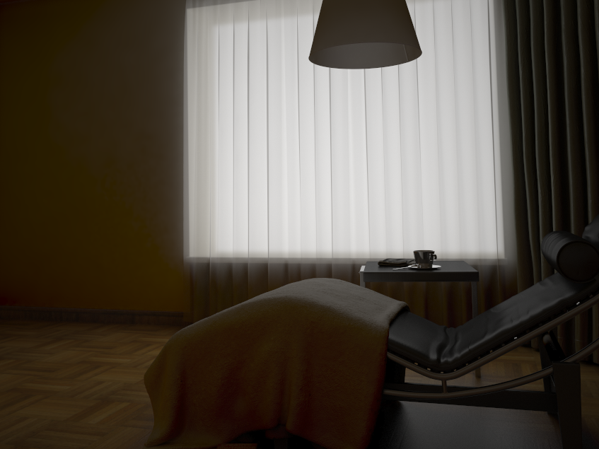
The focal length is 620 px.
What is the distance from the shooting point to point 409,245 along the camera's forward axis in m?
3.84

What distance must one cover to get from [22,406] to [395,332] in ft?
5.36

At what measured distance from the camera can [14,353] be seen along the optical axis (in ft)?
12.0

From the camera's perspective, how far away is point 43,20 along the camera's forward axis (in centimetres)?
467

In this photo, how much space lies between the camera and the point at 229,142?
4.19 metres

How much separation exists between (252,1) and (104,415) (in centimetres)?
277

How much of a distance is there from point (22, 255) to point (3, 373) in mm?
1745

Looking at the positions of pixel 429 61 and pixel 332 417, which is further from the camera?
pixel 429 61

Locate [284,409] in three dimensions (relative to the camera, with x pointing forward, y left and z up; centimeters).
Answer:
(214, 5, -61)

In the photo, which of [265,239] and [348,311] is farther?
[265,239]

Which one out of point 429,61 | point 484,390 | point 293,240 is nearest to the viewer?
point 484,390

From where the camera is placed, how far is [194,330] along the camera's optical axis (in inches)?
89.0

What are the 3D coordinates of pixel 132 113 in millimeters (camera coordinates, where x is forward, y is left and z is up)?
(4475, 1216, 807)

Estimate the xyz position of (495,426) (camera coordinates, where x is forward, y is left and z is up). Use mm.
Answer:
(2383, -716, -732)

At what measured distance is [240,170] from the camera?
4.16 metres

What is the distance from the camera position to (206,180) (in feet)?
14.0

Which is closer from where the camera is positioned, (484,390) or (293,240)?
(484,390)

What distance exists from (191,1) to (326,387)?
3.07 metres

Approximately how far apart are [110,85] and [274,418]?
3199mm

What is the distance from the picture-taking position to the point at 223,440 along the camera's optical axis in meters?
2.21

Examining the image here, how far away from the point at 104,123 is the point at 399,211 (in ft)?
7.43

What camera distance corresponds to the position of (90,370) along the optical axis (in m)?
3.26

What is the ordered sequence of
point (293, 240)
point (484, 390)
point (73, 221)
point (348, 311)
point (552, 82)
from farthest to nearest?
point (73, 221), point (293, 240), point (552, 82), point (348, 311), point (484, 390)
